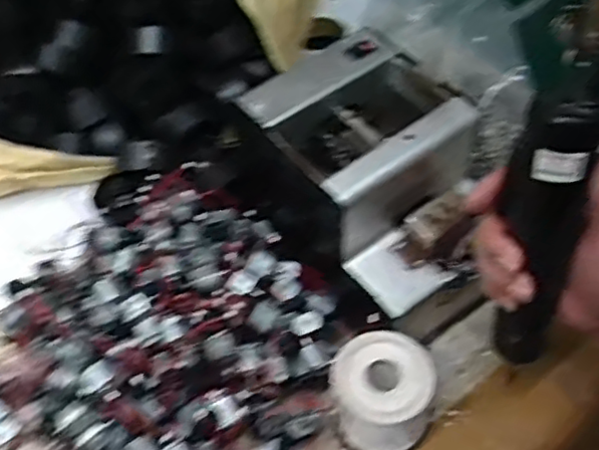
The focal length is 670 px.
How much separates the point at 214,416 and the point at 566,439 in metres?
0.239

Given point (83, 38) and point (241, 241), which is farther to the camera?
point (83, 38)

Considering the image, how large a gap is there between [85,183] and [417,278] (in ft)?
0.972

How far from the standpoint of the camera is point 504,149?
529mm

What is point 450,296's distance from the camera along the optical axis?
1.561 feet

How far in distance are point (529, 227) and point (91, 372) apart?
0.291 meters

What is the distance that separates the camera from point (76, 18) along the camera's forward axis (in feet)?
1.824

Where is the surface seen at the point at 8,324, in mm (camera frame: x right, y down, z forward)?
(-212, 73, 486)

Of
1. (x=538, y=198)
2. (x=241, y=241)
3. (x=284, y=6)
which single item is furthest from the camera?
(x=284, y=6)

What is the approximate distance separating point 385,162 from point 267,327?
0.468 feet

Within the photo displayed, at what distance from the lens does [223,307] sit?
1.584 feet

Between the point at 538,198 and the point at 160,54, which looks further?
the point at 160,54

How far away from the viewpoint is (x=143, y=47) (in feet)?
1.844

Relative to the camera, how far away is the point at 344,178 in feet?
1.374

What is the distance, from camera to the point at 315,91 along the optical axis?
47.4 centimetres

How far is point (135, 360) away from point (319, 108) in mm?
216

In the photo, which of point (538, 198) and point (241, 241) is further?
point (241, 241)

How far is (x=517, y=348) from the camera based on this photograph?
0.426 m

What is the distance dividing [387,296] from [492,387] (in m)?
0.108

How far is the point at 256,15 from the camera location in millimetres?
541

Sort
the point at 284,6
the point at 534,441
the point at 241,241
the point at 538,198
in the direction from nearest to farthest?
the point at 538,198 < the point at 534,441 < the point at 241,241 < the point at 284,6

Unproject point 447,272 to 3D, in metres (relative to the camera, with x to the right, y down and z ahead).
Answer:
(0.101, 0.033, 0.458)

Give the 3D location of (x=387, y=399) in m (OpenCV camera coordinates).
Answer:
(0.055, 0.109, 0.419)
